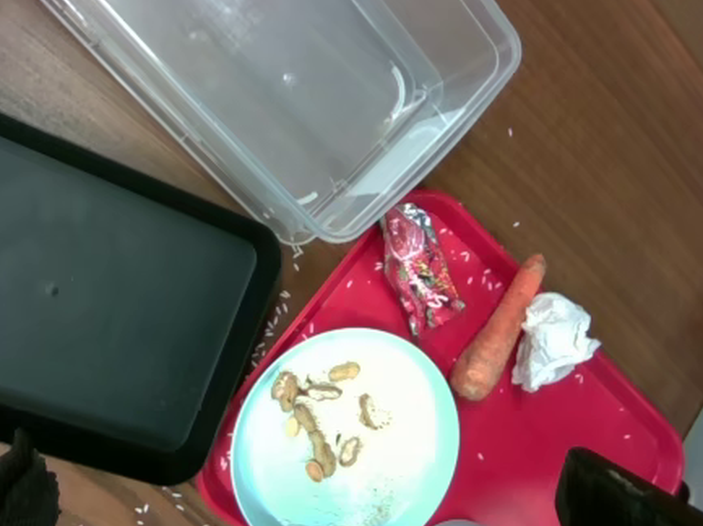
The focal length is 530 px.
What depth does the camera see the black tray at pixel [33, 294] at?

about 35.0 cm

Is the black tray left or right of the gripper, and by how much?

18.2 cm to the left

